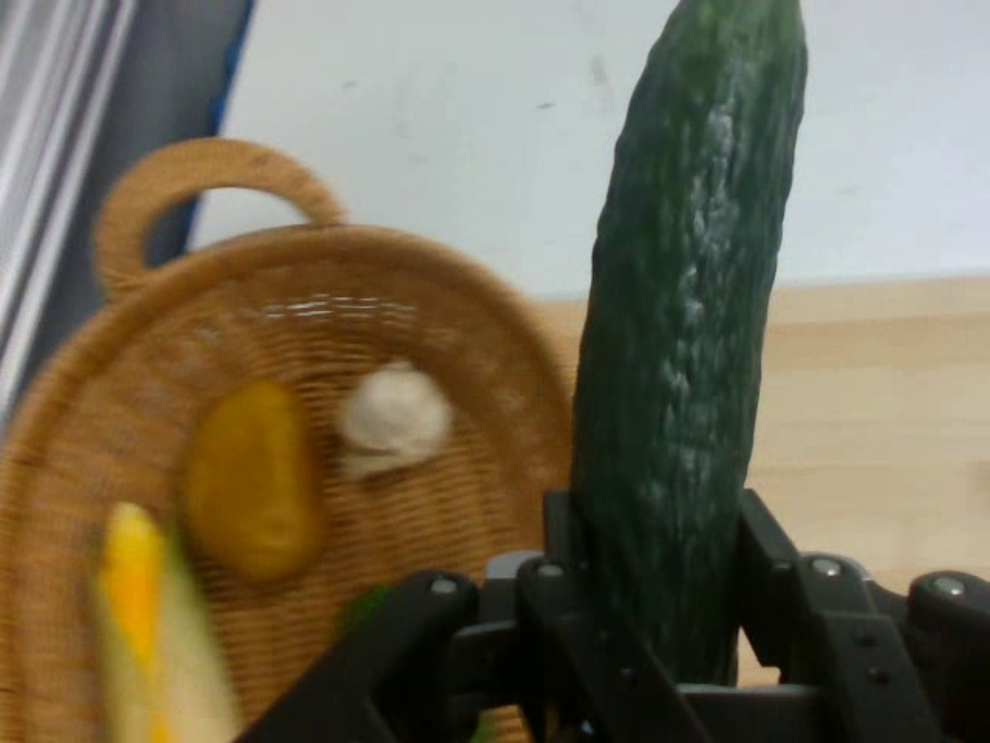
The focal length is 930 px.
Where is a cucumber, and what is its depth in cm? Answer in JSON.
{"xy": [692, 215], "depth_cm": 15.2}
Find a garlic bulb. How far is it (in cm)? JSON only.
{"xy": [396, 418], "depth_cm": 42.5}
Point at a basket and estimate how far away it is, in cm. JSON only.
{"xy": [307, 305], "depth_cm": 45.9}
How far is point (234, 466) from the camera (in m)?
0.418
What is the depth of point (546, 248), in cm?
50.3
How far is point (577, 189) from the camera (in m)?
0.512
